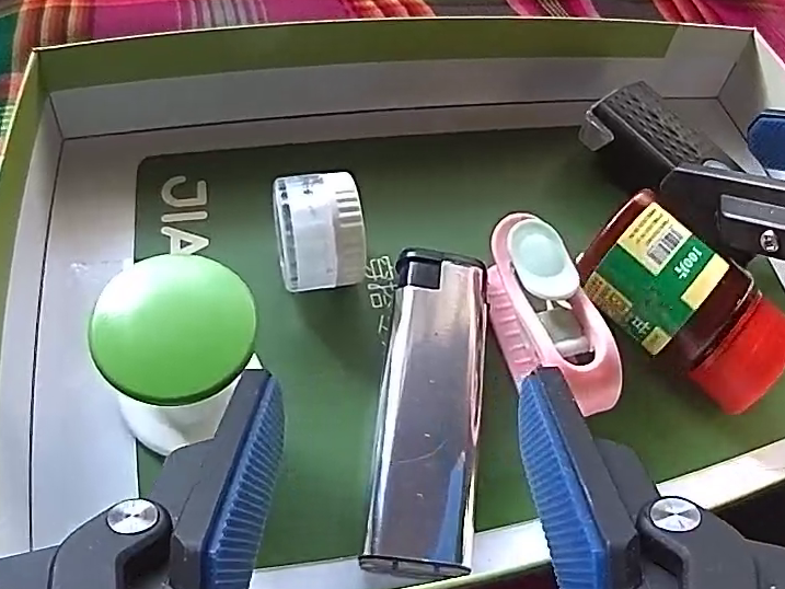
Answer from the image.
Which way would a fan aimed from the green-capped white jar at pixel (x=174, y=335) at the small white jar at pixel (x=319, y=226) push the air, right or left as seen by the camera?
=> right
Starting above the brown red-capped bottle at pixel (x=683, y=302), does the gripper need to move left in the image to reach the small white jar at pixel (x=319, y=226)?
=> yes
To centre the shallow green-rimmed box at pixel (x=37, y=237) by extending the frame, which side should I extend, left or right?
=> left
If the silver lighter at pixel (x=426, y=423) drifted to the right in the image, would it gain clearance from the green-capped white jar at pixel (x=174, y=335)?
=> yes
